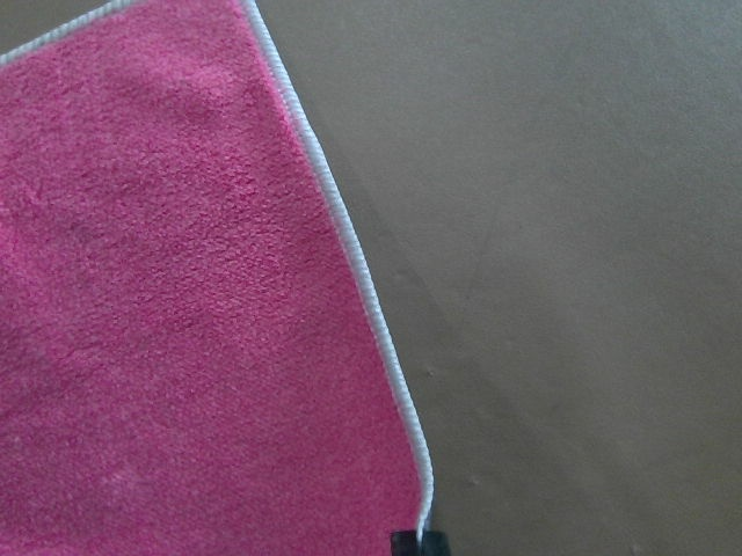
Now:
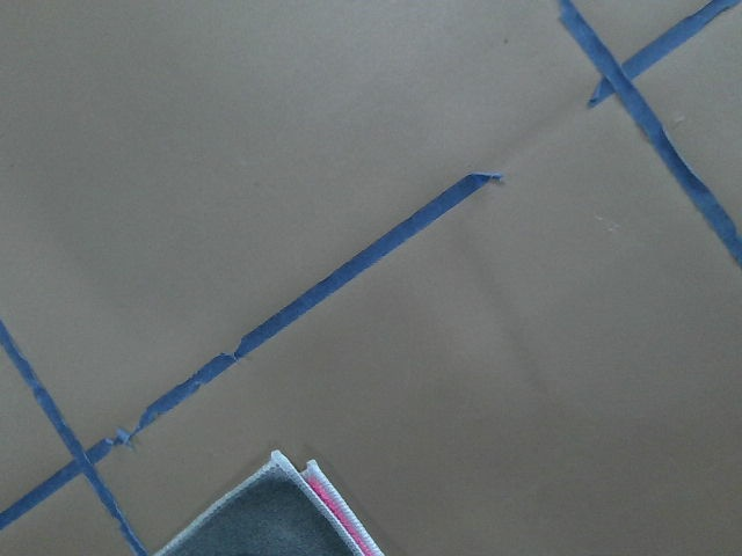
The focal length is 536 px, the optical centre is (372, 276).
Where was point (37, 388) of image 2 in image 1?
out of view
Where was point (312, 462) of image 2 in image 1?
out of view
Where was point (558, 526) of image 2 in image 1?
[603, 71]
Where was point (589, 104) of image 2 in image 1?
out of view
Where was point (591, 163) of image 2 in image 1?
out of view
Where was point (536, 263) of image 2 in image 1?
out of view
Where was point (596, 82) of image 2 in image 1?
out of view
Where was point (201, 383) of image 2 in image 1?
out of view
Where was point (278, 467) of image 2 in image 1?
out of view
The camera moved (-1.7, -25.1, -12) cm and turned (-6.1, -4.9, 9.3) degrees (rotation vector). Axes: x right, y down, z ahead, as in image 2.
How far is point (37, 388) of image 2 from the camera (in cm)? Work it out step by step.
Match in image 1: out of view, so can't triangulate
Estimated depth ≈ 35.7 cm
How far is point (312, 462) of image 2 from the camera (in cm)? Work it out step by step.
Match in image 1: out of view, so can't triangulate
Estimated depth ≈ 32.5 cm
